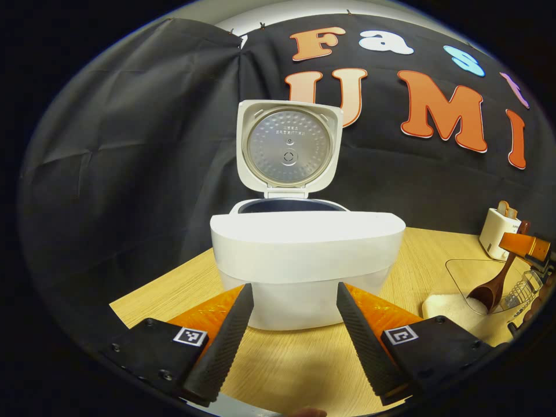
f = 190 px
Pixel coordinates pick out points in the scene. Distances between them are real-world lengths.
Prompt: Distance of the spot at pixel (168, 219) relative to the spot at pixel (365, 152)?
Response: Best guess: 75.7 centimeters.

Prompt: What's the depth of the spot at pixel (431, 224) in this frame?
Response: That's 54.0 centimeters.

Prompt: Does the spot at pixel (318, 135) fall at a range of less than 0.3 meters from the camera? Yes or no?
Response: no

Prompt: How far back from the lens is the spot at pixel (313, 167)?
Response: I'd say 42.3 centimeters.

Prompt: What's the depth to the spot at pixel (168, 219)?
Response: Roughly 60.5 centimeters from the viewpoint.

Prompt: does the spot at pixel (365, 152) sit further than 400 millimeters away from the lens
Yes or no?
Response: yes

